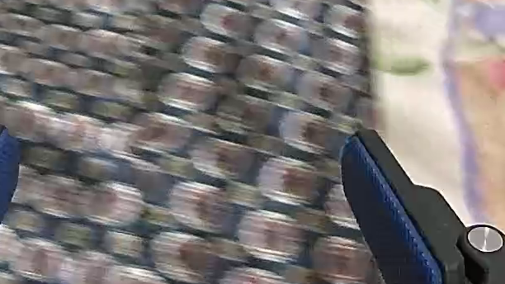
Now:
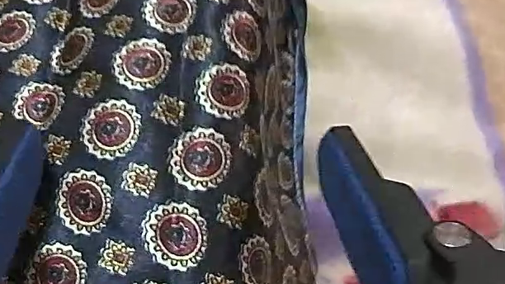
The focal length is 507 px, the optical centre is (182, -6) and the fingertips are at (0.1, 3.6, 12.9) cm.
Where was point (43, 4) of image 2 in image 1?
[214, 73]
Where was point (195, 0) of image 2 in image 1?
[335, 84]
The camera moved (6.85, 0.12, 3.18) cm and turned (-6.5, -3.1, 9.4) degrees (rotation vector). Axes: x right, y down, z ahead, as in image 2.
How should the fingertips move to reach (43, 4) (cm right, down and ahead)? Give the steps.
Match in image 1: (214, 73)
Lens distortion: small
With the camera's turn undone = (214, 73) rotated by (6.5, 3.1, -9.4) degrees = (249, 7)
Disparity in x = 249 - 43 = 206 px
Pixels from centre = 249 - 182 = 67 px
Depth = (focal length * move right - pixels from centre * move ahead) / disparity = (507 * 6.85 - 67 * 3.18) / 206 = (3472.95 - 213.06) / 206 = 3259.89 / 206 = 15.8 cm
Right of the camera: about -4.5 cm
Down from the camera: about 0.3 cm
Offset = (right, down, depth) - fingertips = (-4.5, 0.3, 15.8) - (0.1, 3.6, 12.9) = (-4.6, -3.3, 2.9) cm
Would closing now pinch that exact spot? no
